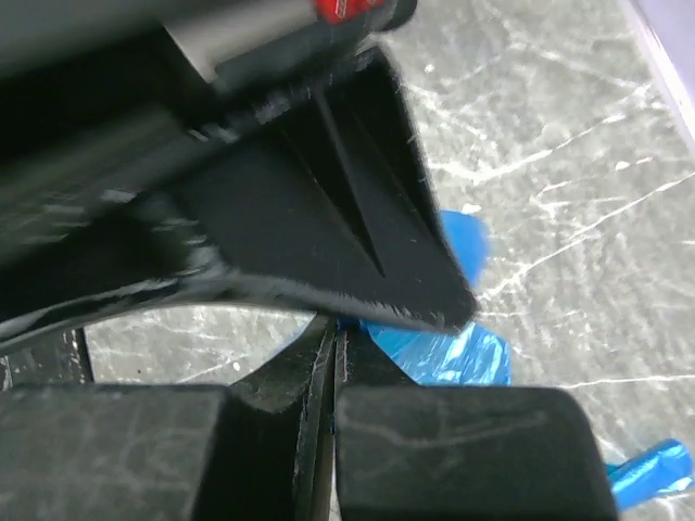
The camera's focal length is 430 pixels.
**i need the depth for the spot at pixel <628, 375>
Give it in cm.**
45.0 cm.

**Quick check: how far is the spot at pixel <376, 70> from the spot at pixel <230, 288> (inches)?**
2.3 in.

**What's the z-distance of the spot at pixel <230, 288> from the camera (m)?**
0.076 m.

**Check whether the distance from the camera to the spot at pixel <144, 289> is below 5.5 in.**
Yes.

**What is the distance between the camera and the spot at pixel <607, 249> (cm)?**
47.6 cm.

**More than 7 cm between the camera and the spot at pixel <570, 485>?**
No.

